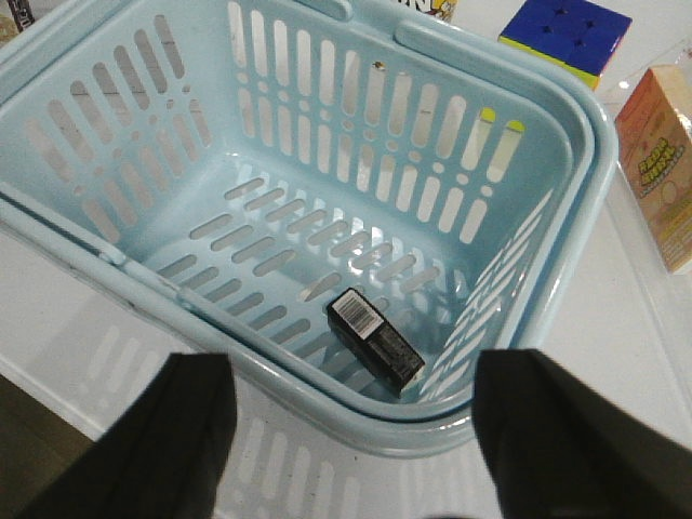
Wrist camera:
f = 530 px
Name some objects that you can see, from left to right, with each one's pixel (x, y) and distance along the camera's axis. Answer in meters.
1. light blue plastic basket: [225, 170], 0.477 m
2. small black box: [368, 334], 0.348 m
3. rubik's cube: [581, 37], 0.452 m

